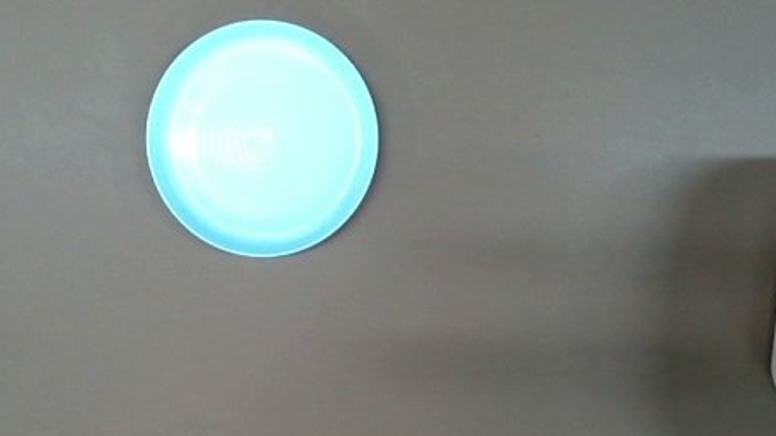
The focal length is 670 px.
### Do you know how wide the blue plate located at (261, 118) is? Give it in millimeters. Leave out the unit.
185

